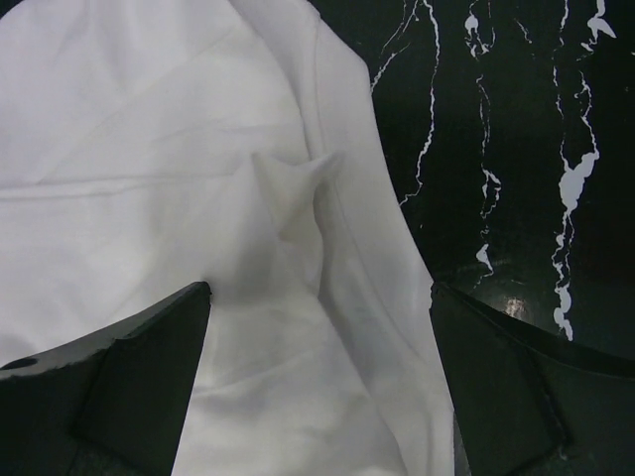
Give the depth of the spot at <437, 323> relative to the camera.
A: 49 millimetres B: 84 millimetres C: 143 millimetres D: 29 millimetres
C

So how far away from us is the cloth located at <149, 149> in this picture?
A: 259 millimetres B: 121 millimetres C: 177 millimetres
C

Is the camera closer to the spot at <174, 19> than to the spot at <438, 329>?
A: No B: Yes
A

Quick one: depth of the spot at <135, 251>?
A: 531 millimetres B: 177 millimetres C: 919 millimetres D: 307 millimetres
B

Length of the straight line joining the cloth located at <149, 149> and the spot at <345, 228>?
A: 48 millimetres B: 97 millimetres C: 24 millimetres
B

